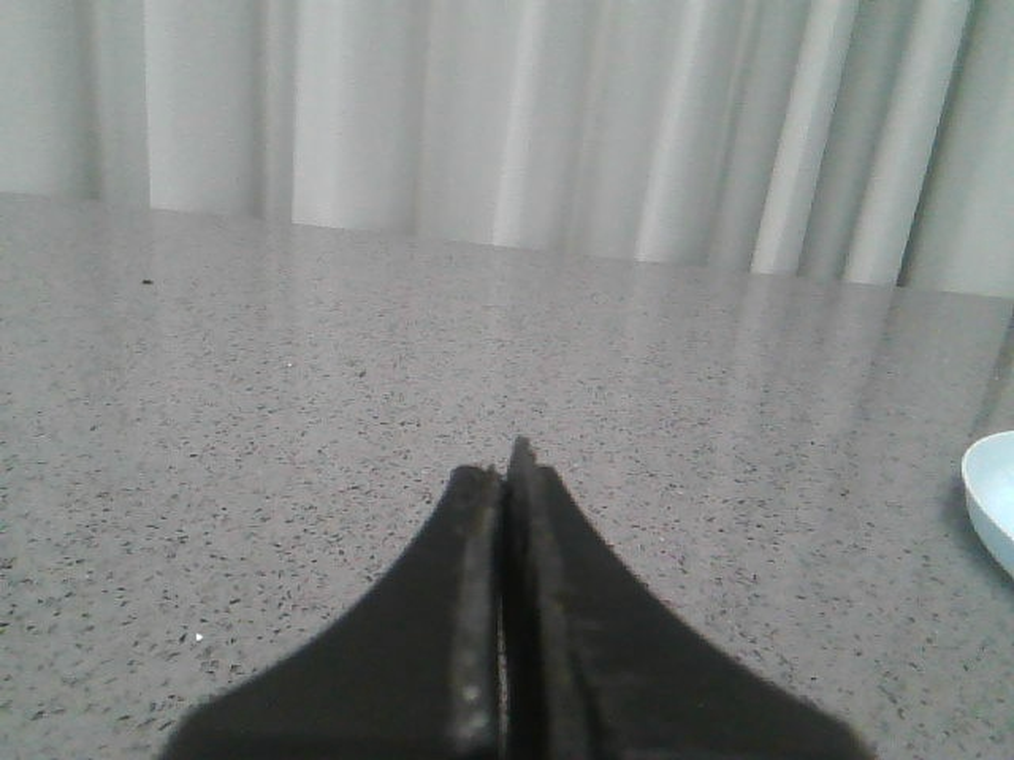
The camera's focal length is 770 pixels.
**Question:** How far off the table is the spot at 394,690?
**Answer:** 11.3 cm.

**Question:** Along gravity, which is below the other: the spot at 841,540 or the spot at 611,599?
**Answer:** The spot at 841,540.

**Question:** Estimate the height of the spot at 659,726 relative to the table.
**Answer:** 11.5 cm.

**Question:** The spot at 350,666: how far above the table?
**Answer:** 11.2 cm.

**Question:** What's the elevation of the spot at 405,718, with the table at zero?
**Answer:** 11.5 cm.

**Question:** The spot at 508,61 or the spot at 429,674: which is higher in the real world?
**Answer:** The spot at 508,61.

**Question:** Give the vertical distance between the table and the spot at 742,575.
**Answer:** 0.0 cm.

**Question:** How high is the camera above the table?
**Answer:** 16.2 cm.

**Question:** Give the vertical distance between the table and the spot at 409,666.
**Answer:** 11.2 cm.

